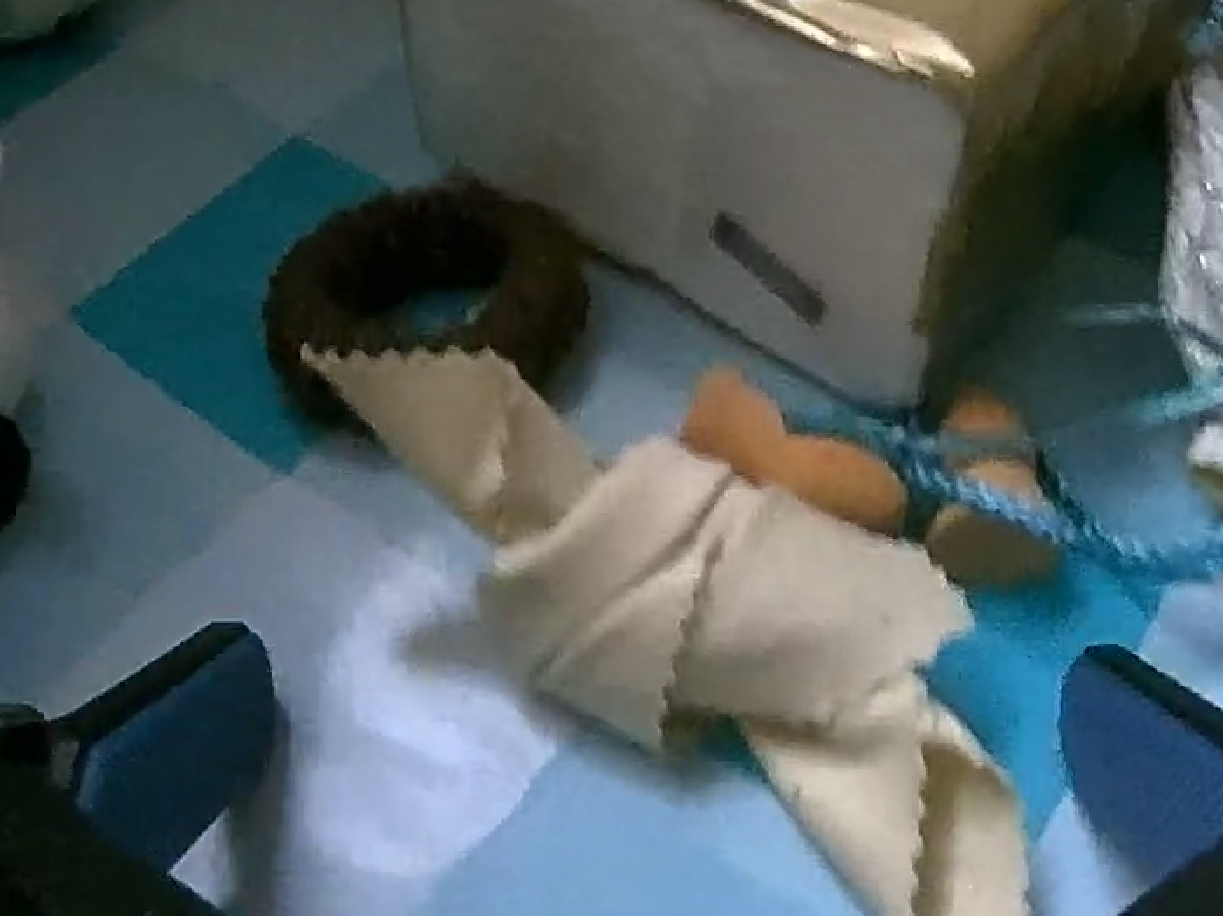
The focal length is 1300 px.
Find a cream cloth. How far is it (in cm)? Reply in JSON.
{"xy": [649, 587], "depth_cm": 14.0}
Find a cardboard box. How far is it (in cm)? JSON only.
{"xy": [796, 4], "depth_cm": 15.2}
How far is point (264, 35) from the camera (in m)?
0.247
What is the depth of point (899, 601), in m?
0.141
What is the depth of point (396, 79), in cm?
23.6
